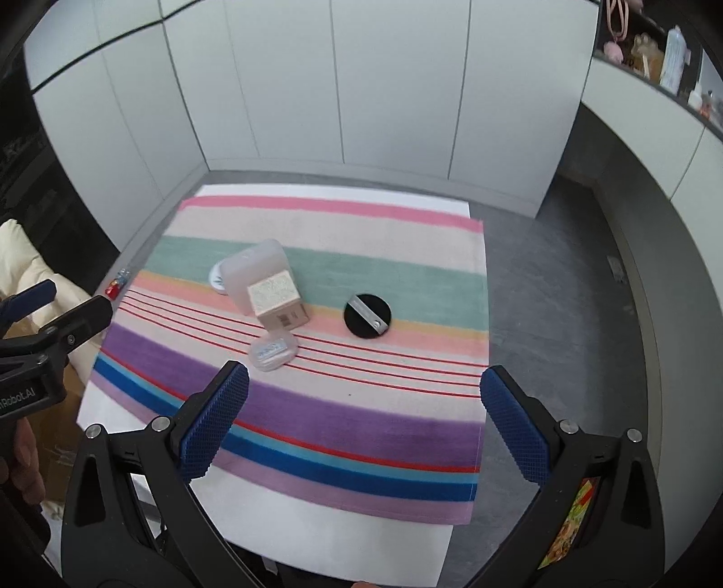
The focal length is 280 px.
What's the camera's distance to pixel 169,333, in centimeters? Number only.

31.5

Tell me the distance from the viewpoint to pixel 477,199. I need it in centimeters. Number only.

112.5

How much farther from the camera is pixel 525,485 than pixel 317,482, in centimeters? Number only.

32.1

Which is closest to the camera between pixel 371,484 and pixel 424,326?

pixel 371,484

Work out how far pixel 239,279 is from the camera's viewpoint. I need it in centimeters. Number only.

28.3

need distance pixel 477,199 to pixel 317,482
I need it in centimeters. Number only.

120.7

